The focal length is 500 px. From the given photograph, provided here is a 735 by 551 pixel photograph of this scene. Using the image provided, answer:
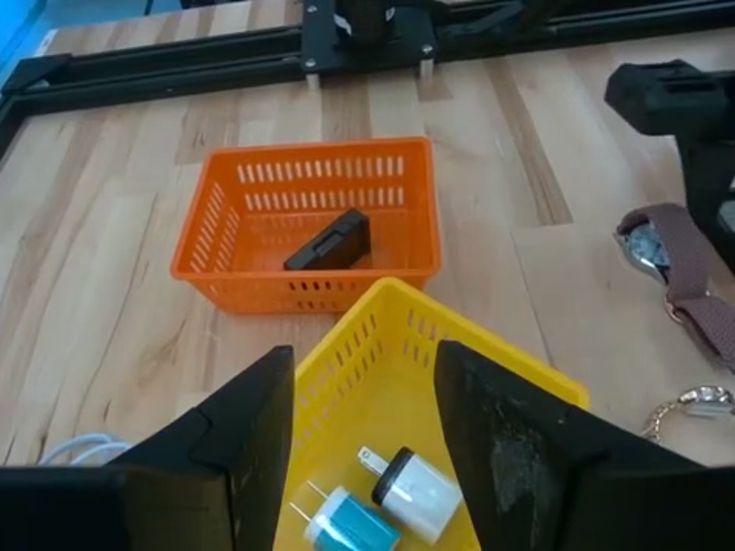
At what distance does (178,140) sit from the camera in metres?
0.448

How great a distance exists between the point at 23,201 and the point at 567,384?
44.8cm

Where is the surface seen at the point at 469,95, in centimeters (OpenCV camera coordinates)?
(8.9, -15.9, 44.9)

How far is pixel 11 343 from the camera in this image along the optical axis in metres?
0.323

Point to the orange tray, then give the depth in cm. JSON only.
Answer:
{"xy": [227, 187], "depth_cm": 35.0}

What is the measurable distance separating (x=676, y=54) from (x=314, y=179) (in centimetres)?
34.8

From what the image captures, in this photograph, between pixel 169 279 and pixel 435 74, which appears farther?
pixel 435 74

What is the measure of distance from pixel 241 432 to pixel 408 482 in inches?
7.09

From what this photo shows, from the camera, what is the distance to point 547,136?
0.408 m

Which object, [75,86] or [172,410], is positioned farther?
[75,86]

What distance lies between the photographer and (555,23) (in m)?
0.473

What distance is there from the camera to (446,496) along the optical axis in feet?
0.729

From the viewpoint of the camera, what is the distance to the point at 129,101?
0.491 meters

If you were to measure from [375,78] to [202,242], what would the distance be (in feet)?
0.857

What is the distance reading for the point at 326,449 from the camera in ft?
0.870

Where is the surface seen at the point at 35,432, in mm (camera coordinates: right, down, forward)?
(-202, 96, 282)

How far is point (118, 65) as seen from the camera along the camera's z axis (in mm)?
510

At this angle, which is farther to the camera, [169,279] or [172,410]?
[169,279]
